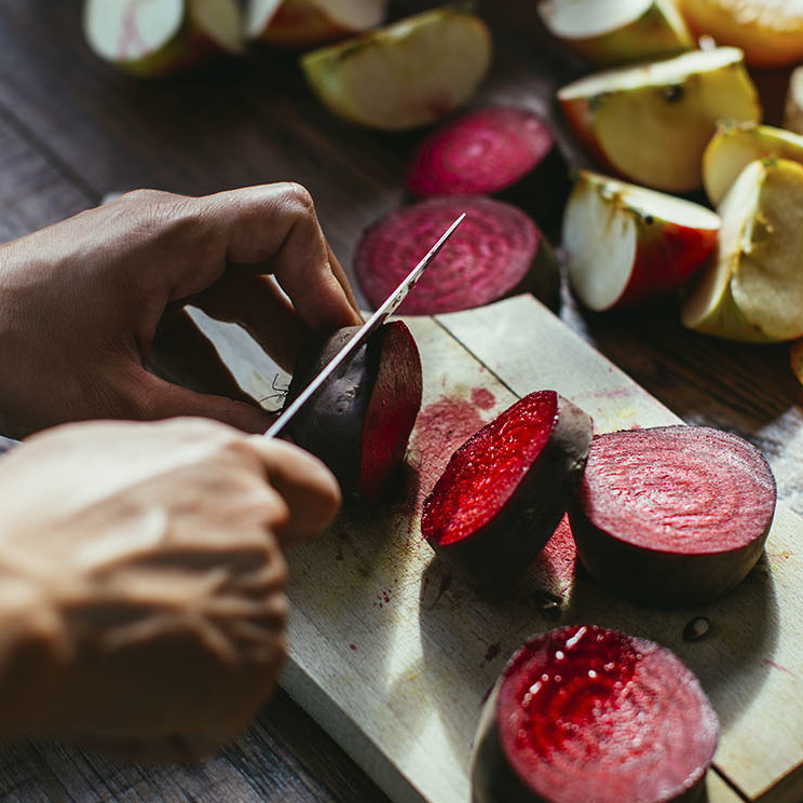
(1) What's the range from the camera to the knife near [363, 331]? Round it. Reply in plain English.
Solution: The range from the camera to the knife near [363, 331] is 55 centimetres.
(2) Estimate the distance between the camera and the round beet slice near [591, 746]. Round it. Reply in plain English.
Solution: Relative to the camera, the round beet slice near [591, 746] sits at a depth of 49 centimetres.
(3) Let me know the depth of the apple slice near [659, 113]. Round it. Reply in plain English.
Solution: The distance between the lens and the apple slice near [659, 113] is 70 centimetres.
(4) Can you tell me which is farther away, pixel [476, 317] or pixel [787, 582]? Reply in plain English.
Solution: Of pixel [476, 317] and pixel [787, 582], the one sitting further away is pixel [476, 317].
